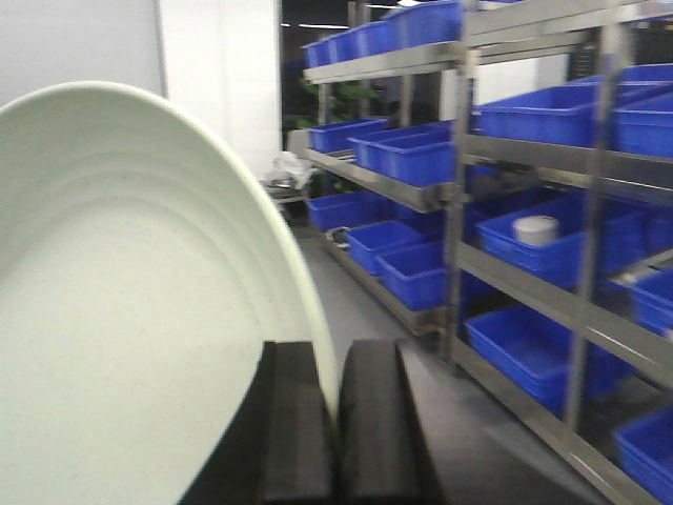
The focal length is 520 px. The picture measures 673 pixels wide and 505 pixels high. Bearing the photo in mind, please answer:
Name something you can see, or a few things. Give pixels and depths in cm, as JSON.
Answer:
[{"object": "green plate", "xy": [127, 295], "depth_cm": 17.2}]

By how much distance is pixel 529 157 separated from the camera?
164.6cm

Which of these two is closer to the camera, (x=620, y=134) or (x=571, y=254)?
(x=620, y=134)

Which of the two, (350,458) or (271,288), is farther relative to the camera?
(271,288)

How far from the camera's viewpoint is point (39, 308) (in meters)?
0.182

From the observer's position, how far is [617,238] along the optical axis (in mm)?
1658

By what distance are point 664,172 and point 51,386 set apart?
1.344 metres

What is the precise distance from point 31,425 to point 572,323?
5.187 ft

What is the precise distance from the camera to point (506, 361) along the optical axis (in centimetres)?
184.9

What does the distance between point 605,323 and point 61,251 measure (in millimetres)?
1491

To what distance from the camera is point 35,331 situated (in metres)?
0.181

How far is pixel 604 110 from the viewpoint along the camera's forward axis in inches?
51.06

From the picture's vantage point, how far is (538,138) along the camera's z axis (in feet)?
5.321

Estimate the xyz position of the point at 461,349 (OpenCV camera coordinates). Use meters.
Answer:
(0.515, 0.472, 2.145)

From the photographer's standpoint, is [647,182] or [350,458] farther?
[647,182]

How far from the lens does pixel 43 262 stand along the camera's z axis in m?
0.183

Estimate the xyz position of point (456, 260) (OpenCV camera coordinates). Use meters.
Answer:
(0.491, 0.102, 2.111)

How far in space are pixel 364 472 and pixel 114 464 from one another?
0.122 metres
